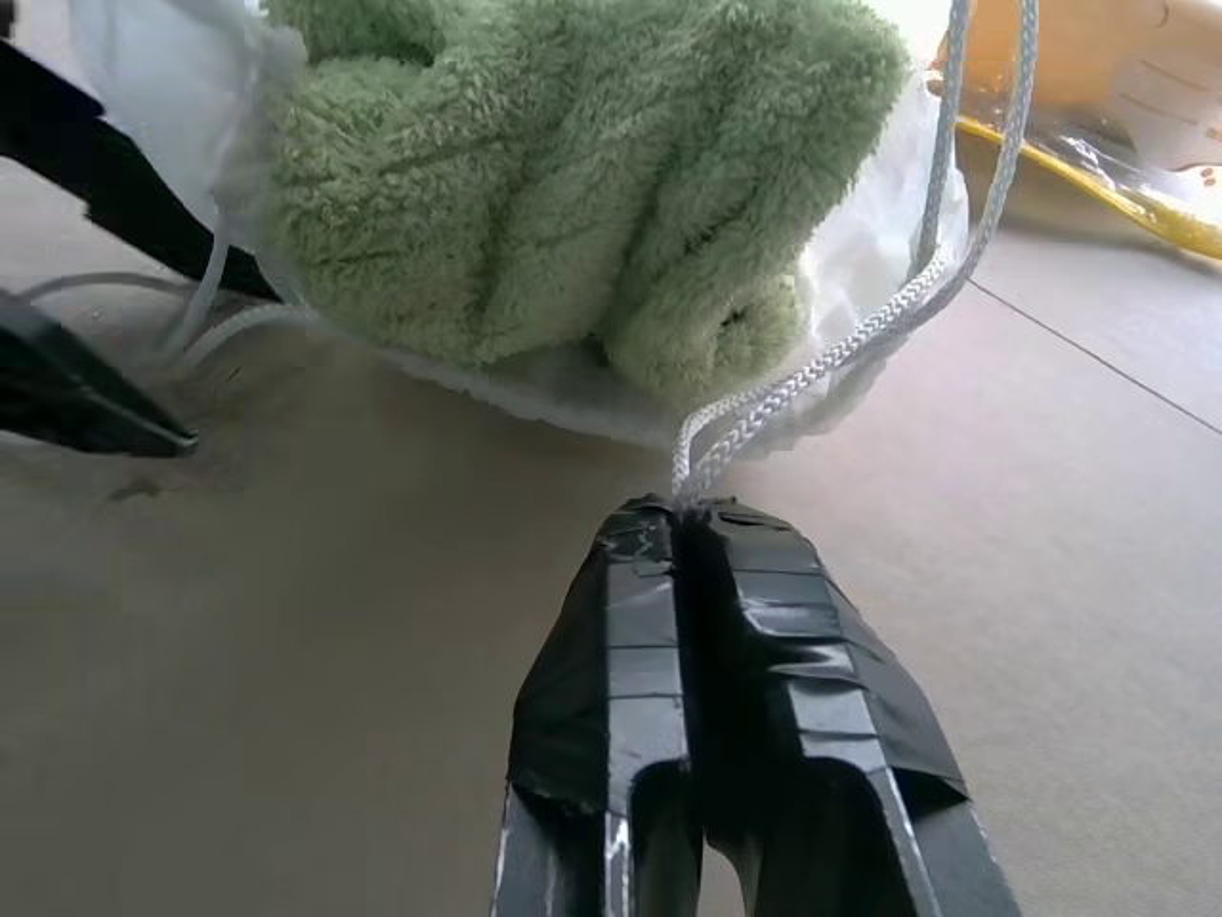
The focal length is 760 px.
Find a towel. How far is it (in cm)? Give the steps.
Position in the image: (510, 176)
Edge pixels: (273, 202), (835, 202)
Size in pixels = 835 - 273 = 562 px
Actual size ≈ 7.6 cm
Depth = focal length * actual size / size in pixels = 760 * 7.6 / 562 = 10.3 cm
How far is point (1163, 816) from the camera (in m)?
0.149
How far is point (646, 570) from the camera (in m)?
0.070
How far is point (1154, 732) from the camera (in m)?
0.161
